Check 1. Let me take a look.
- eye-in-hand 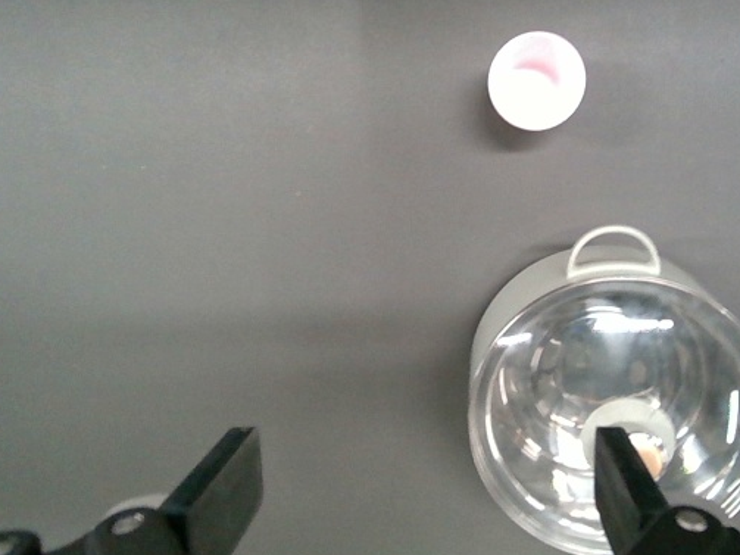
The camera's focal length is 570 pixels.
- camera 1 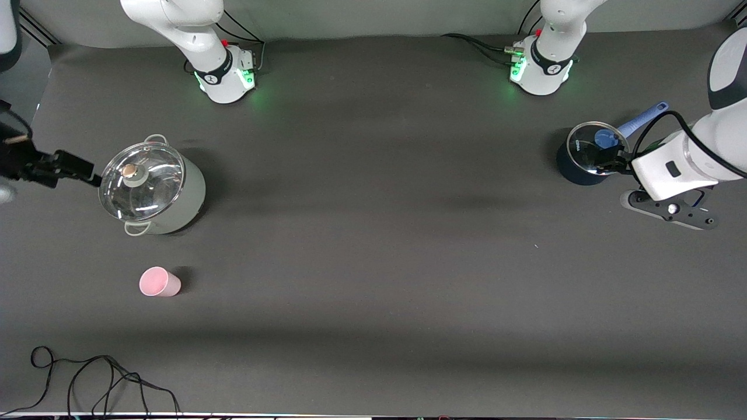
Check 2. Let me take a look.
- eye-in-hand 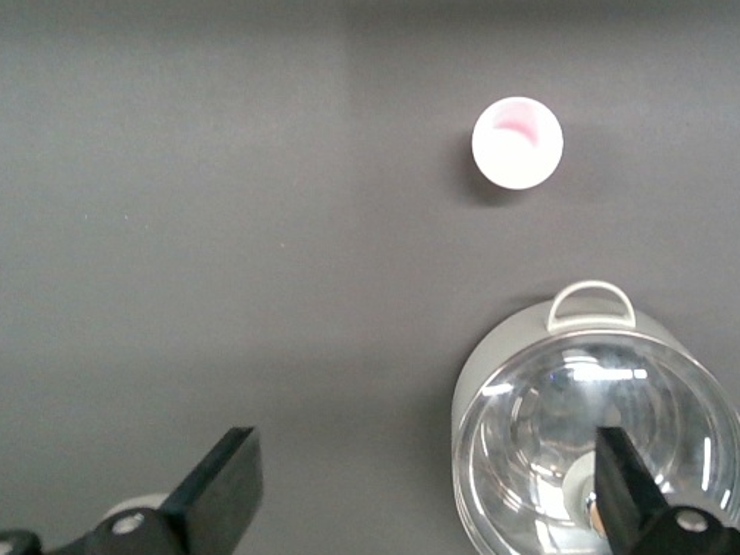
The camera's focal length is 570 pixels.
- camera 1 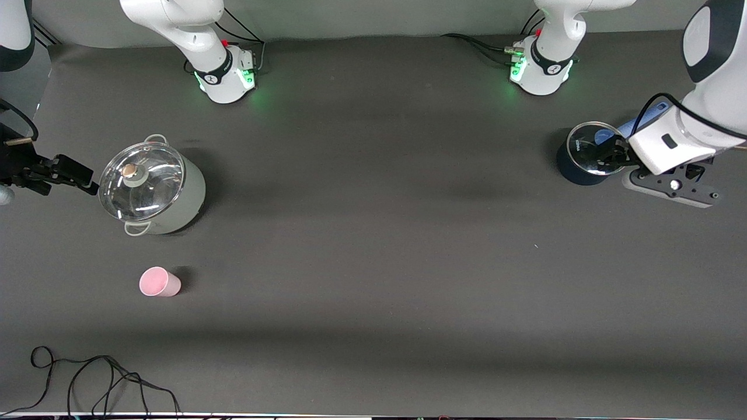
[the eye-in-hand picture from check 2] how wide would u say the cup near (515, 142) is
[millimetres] 83 millimeters
